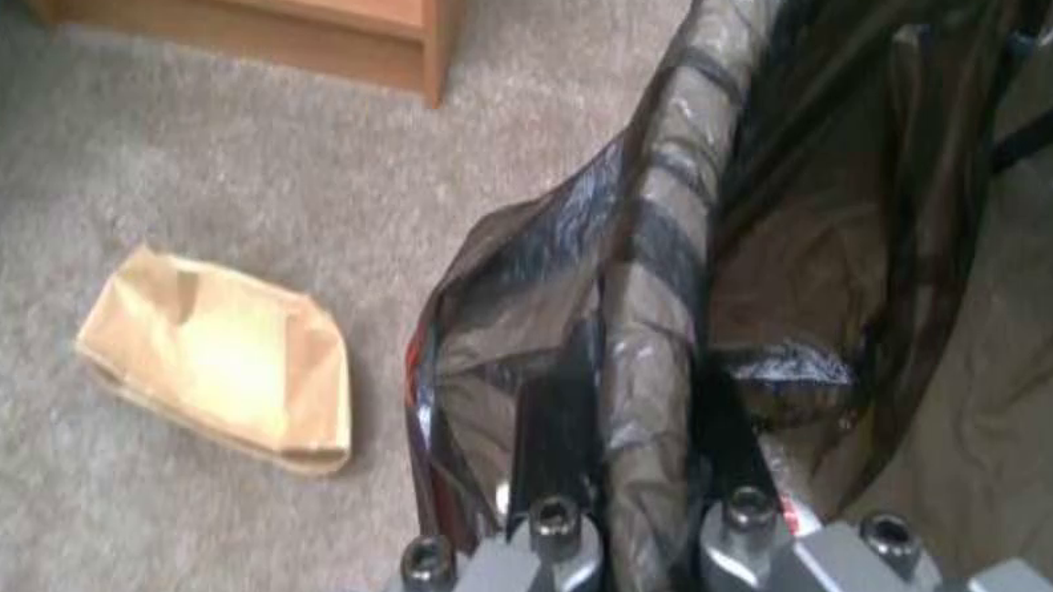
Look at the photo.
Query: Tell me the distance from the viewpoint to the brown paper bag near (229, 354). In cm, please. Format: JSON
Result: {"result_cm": 47.4}
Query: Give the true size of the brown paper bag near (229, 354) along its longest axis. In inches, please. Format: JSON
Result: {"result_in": 7.1}
